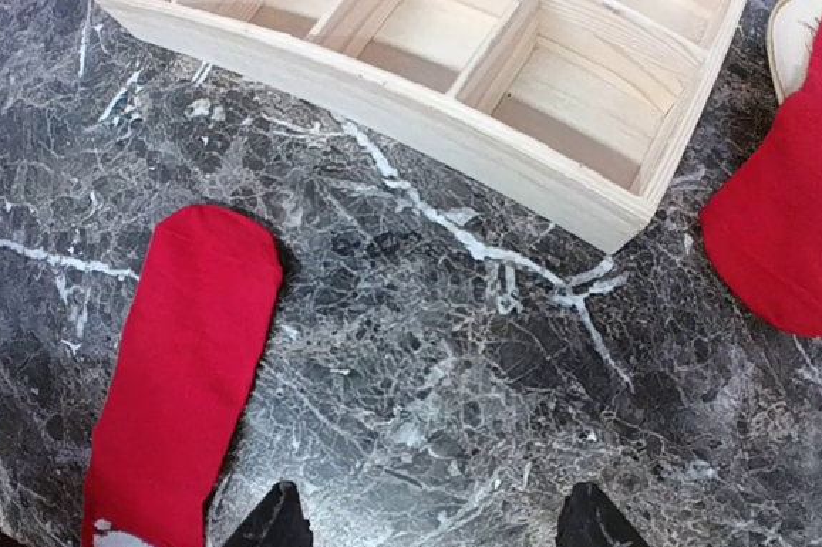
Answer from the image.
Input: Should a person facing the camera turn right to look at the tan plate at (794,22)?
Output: No
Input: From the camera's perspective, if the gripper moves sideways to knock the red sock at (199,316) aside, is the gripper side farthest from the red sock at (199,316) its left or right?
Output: Right
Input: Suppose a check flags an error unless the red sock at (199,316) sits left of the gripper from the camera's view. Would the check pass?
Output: Yes
